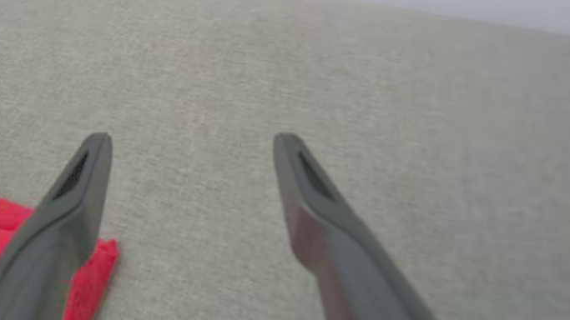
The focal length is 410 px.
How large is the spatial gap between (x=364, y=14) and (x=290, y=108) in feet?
0.477

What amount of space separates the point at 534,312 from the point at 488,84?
0.528 ft

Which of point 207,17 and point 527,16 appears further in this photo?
point 527,16

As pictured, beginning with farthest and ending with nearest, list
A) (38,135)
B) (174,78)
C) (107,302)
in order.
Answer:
1. (174,78)
2. (38,135)
3. (107,302)

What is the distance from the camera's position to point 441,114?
0.294 meters

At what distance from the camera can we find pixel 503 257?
23.9cm

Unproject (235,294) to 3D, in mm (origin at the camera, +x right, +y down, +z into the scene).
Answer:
(-24, 64, 199)

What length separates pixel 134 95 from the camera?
261 mm

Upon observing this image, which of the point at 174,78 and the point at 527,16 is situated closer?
the point at 174,78

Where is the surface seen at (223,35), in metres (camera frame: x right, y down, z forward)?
(-0.048, -0.099, 0.316)

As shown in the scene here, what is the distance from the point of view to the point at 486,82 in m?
0.324

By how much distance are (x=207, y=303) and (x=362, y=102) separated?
0.167 metres

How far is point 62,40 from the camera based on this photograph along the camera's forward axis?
287mm

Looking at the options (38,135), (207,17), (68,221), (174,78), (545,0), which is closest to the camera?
(68,221)

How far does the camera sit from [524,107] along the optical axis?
313 mm

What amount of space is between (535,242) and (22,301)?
253mm

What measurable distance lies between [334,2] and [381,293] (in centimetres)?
34.7

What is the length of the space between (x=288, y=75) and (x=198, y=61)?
0.066 meters

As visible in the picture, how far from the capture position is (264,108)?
10.67 inches

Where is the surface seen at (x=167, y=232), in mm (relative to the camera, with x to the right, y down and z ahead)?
(-61, 38, 209)

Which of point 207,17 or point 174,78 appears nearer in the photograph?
point 174,78

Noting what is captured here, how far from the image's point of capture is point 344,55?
321 millimetres

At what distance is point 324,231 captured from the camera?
84mm
